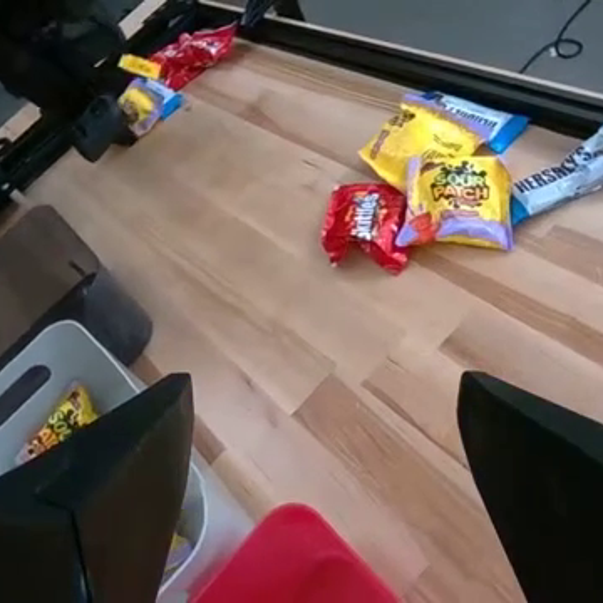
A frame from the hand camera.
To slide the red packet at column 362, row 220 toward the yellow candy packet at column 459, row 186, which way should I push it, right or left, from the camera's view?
right

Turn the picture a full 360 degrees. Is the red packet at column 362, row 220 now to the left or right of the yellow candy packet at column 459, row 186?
left

